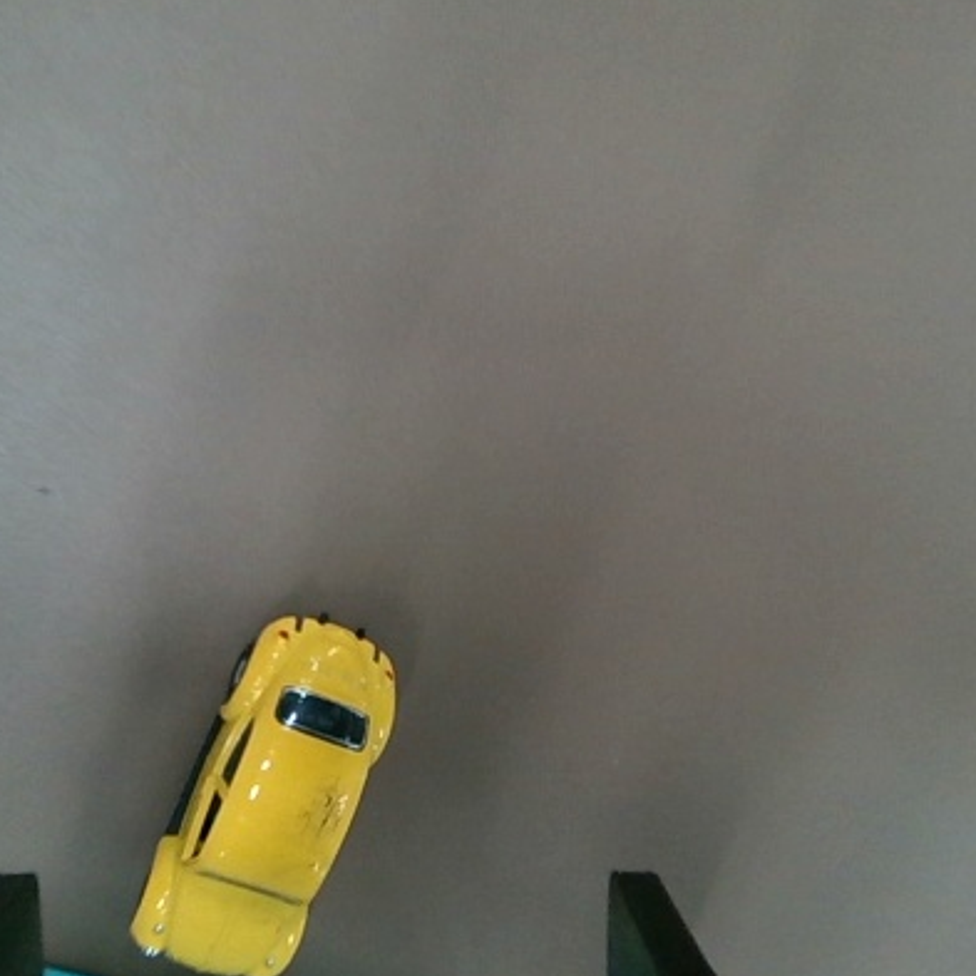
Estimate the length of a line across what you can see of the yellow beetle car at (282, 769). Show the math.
Physical size ~ 9.8 cm
Endpoints: (196, 969), (343, 629)
Size in the image = sqrt((343 - 196)**2 + (969 - 629)**2) = 370 px
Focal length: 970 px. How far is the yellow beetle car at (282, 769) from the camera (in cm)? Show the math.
Distance = focal length * physical size / size in the image = 970 * 9.8 / 370 = 25.7 cm
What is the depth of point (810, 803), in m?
0.324
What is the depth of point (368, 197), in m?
0.269
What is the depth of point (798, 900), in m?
0.328
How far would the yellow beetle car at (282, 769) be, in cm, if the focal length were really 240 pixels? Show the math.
Distance = focal length * physical size / size in the image = 240 * 9.8 / 370 = 6.4 cm
